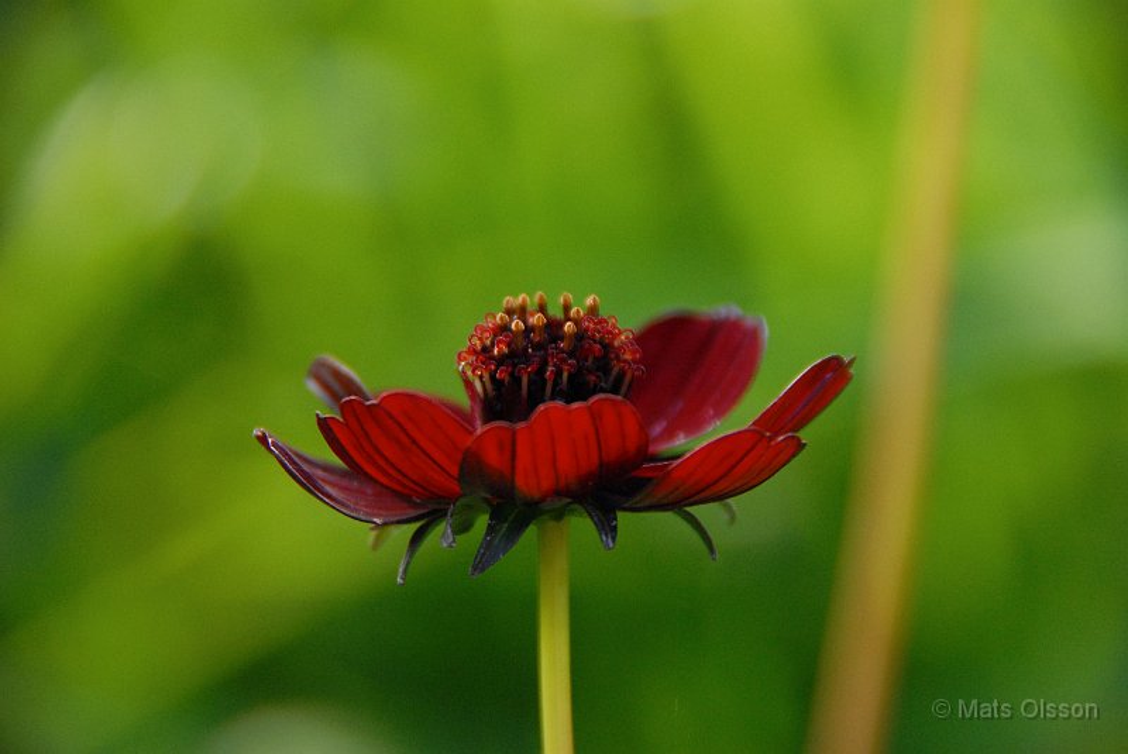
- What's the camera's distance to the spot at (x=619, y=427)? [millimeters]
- 121 millimeters
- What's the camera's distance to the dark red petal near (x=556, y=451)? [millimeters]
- 120 millimeters
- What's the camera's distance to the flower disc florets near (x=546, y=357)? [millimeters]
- 141 millimeters
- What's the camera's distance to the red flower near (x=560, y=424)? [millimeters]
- 119 millimeters
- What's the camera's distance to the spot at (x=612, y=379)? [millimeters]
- 142 millimeters
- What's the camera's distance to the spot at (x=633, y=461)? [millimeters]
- 124 millimeters
